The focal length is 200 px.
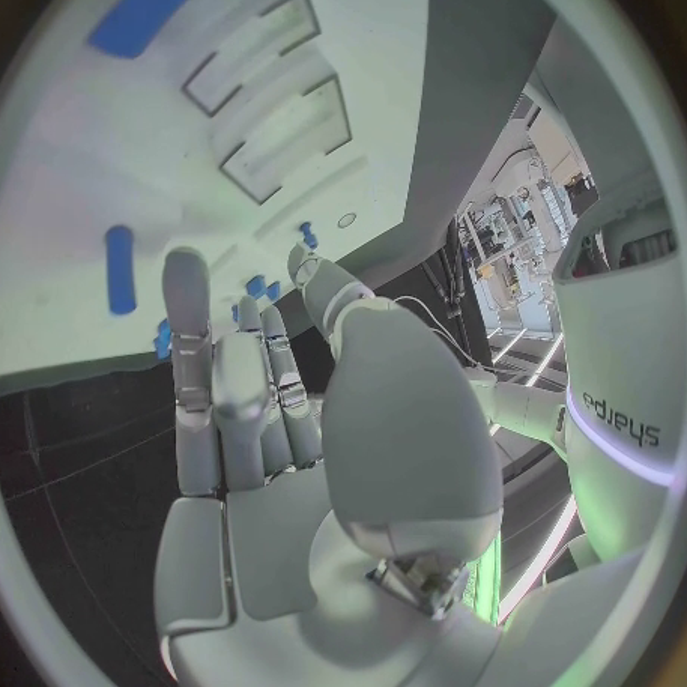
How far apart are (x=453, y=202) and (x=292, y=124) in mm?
333

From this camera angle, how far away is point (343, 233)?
23.4 cm

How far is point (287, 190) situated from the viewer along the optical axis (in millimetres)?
129

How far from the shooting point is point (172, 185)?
7.5 centimetres

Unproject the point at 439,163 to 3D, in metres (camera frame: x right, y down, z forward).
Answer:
(0.110, -0.161, 0.180)

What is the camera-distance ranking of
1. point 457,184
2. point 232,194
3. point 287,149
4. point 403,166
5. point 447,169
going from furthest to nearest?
point 457,184 → point 447,169 → point 403,166 → point 232,194 → point 287,149

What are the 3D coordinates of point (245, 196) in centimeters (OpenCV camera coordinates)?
(-6.6, -8.2, 11.6)

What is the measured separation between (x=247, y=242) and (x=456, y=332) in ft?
2.339

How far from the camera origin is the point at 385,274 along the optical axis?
56.9cm

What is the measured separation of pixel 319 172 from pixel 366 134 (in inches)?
1.60

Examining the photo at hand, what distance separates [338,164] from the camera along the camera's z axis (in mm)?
131

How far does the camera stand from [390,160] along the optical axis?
0.491 ft

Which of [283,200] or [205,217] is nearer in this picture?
[205,217]

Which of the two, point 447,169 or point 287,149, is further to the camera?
point 447,169

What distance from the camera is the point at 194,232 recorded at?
11.3cm

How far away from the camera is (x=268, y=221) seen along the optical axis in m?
0.150

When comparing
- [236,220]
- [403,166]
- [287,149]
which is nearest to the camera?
[287,149]

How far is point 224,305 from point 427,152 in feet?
0.904

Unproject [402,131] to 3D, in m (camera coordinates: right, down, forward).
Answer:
(0.048, -0.132, 0.123)

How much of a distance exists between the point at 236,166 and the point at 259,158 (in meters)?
0.012

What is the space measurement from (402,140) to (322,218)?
9.4 centimetres

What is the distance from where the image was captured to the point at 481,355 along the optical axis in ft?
4.146

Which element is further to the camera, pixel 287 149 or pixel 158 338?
pixel 158 338
